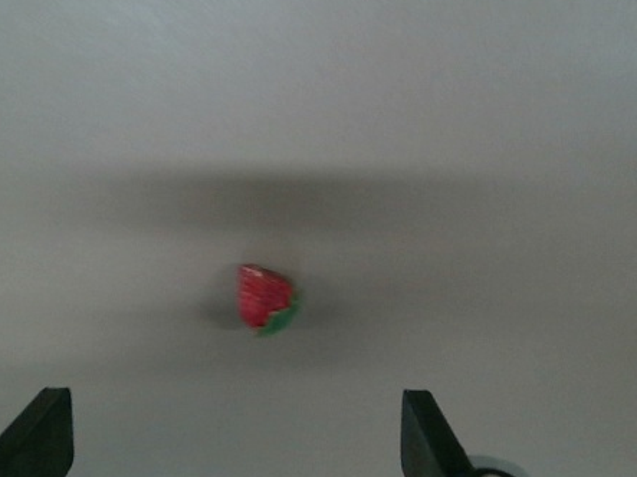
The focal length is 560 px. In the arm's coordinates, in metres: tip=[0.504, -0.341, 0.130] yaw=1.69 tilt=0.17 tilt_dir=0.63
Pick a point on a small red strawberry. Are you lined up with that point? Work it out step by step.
Small red strawberry: pixel (266, 296)
Going straight down, the gripper lands at: (231, 250)
Offset right in the image: about 0.017 m
Offset up in the image: about -0.017 m
Image right, in the arm's axes = (cos(yaw), sin(yaw)) = (cos(1.69), sin(1.69)) = (-0.119, 0.993)
Image up, in the arm's axes = (-sin(yaw), cos(yaw)) = (-0.993, -0.119)
Move = offset right * image right + offset up * image up = 0.017 * (-0.119, 0.993) + (-0.017) * (-0.993, -0.119) = (0.015, 0.019) m
Target = tip + move = (0.504, -0.341) + (0.015, 0.019) = (0.519, -0.322) m
Length of the move = sqrt(0.015^2 + 0.019^2) = 0.024 m
Lined up (within 0.02 m)? 0.024 >= 0.02, so no
